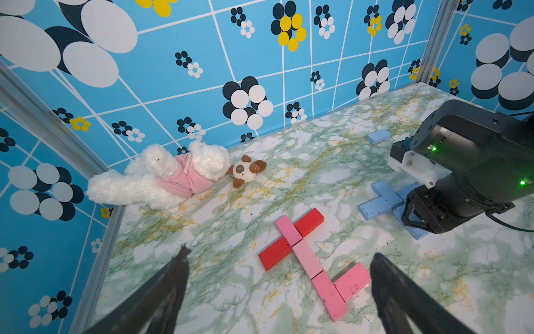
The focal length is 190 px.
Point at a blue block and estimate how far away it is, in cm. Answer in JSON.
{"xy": [379, 136], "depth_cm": 55.1}
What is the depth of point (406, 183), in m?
0.44
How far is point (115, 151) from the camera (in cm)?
54.2
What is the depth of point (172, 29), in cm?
43.6
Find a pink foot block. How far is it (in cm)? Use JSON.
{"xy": [355, 280], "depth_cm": 31.6}
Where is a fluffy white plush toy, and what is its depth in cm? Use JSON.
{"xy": [160, 179], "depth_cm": 40.6}
